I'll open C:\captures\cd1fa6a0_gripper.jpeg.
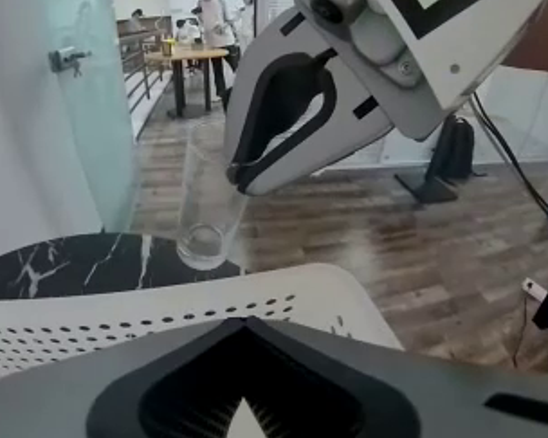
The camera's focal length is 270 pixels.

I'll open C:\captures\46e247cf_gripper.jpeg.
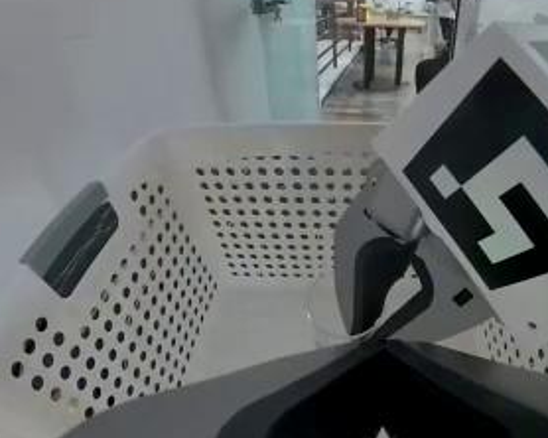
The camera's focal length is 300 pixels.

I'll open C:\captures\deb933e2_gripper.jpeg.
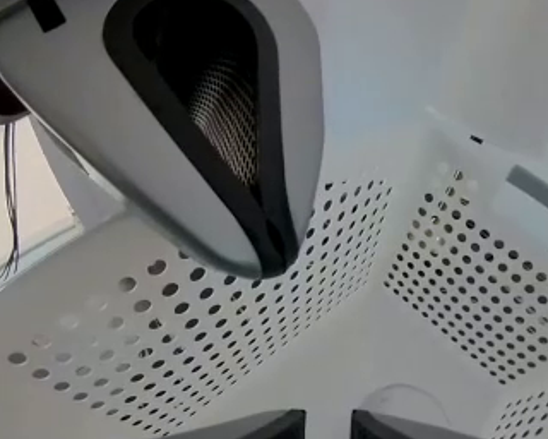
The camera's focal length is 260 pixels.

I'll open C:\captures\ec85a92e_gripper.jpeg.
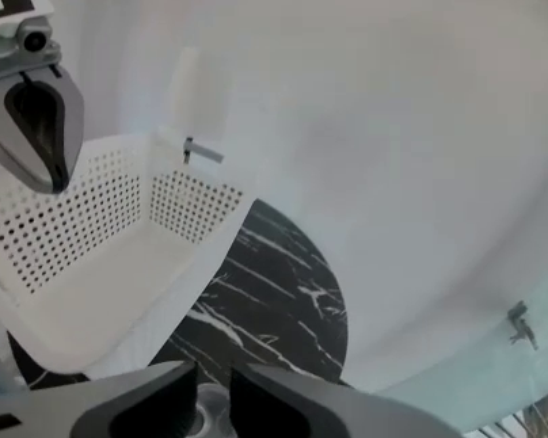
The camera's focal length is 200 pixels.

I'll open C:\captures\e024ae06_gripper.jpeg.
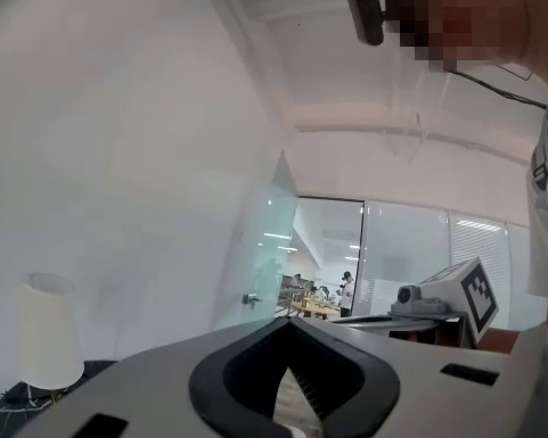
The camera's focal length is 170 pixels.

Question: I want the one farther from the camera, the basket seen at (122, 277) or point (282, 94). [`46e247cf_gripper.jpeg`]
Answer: point (282, 94)

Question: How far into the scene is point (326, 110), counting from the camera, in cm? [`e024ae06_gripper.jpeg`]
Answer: 213.3

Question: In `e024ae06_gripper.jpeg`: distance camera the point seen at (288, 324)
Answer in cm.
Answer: 9.3

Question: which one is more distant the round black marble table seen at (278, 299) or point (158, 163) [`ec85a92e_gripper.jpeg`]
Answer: round black marble table seen at (278, 299)

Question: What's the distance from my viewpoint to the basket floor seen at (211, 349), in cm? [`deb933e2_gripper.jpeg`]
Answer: 16.7

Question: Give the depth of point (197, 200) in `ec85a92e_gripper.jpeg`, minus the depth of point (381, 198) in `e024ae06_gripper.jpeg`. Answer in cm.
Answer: -143.8

